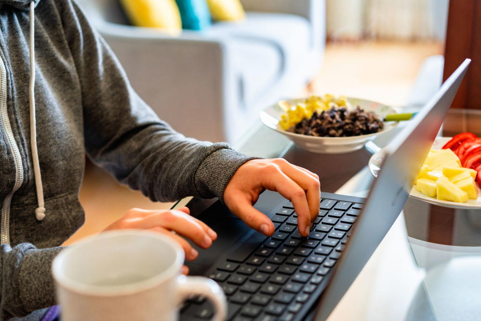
the laptop keyboard depth (metres) = 0.9
farther from camera (the ribbed cuff at pixel x=218, y=172 vs the bowl with dark food at pixel x=328, y=122) = bowl with dark food
depth of the surface at x=65, y=182 (metres) = 1.2
real distance the ribbed cuff at pixel x=218, y=172 to the surface at x=65, y=182 (metres) = 0.3
3D distance between the bowl with dark food at pixel x=328, y=122 and the laptop keyboard at pixel x=280, y=266 (metres) = 0.5
the surface at x=219, y=150 depth from viewpoint (metres) = 1.1
the surface at x=219, y=150 distance from the surface at x=56, y=61 (metres) = 0.3
